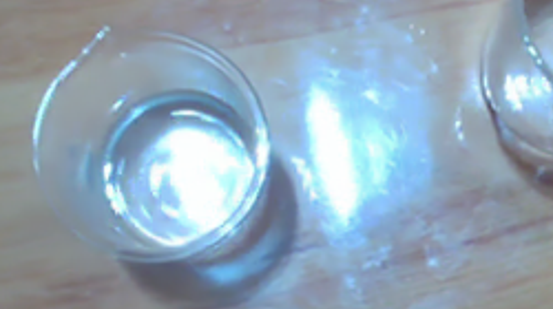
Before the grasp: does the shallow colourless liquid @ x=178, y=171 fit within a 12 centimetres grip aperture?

yes

